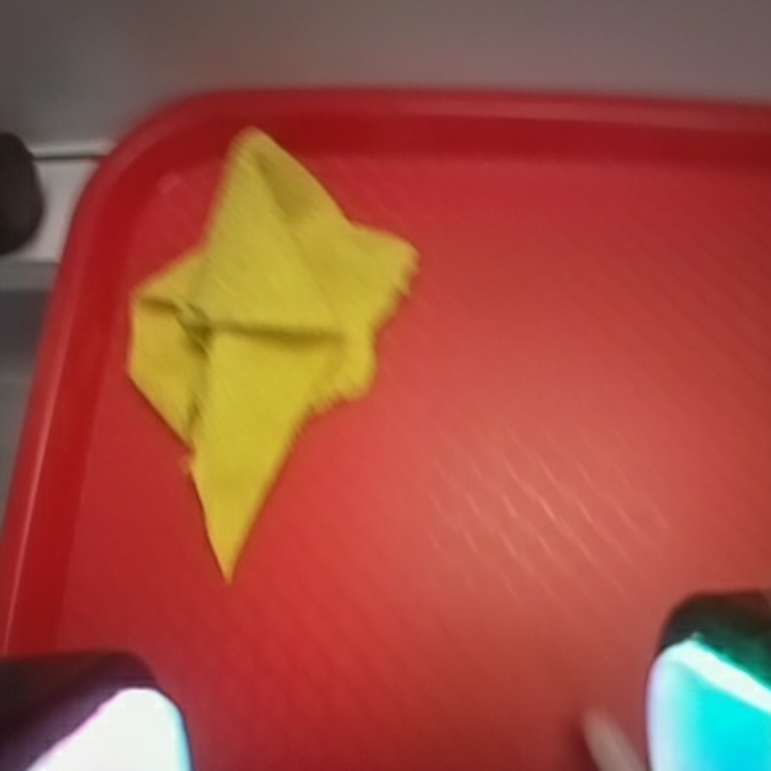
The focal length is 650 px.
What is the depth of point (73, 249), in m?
0.216
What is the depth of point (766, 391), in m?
0.216
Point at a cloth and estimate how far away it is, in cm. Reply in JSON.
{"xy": [255, 326], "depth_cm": 21.1}
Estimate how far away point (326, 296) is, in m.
0.221
